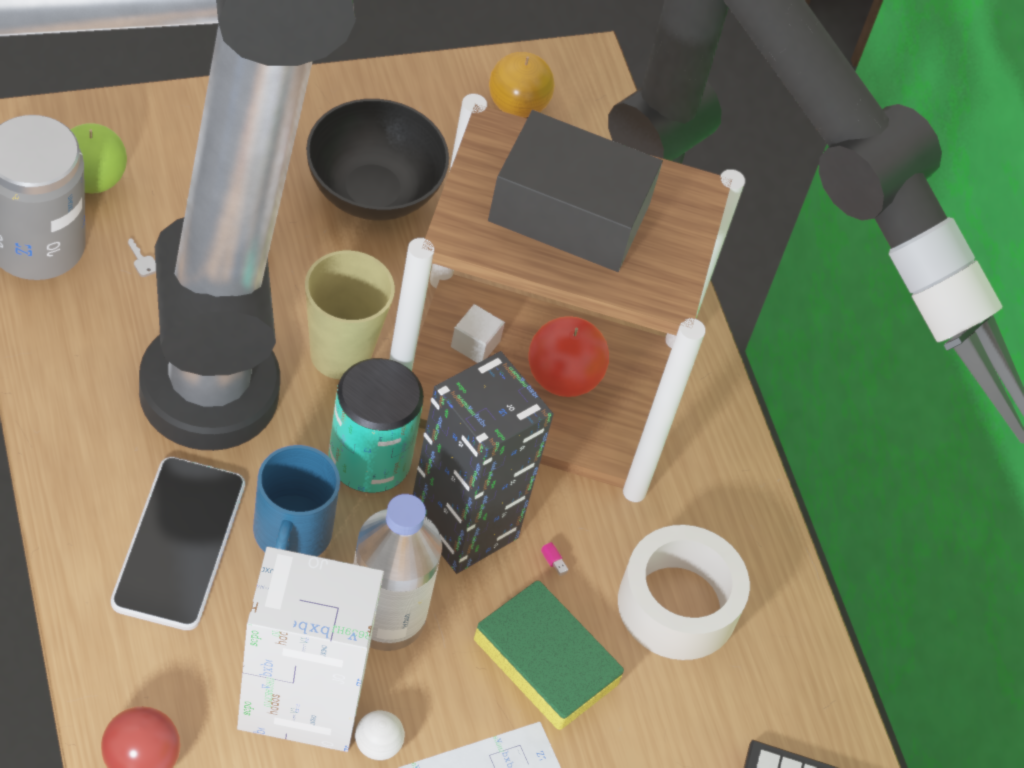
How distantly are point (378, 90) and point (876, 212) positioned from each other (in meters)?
0.57

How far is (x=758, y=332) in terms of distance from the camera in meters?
2.94

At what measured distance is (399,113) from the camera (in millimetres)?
2187

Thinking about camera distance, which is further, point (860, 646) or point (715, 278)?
point (715, 278)

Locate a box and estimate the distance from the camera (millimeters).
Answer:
(307,648), 1717 millimeters

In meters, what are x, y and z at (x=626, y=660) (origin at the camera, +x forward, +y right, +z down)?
(1.937, 0.098, 0.237)

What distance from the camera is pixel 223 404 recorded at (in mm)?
1981

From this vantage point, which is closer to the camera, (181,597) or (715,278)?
(181,597)

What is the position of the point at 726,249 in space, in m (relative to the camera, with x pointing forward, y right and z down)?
(3.083, 0.292, -0.183)

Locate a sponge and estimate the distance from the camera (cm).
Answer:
[548, 654], 189.8 cm

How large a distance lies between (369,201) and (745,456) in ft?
1.43

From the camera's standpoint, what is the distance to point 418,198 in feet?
7.11

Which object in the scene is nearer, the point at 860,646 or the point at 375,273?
the point at 375,273

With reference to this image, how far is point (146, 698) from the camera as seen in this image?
6.085 ft

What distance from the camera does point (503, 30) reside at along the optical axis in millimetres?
3252

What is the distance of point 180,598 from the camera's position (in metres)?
1.90

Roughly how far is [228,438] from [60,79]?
125.4cm

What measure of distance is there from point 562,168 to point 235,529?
430mm

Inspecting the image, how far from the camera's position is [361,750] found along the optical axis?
6.025ft
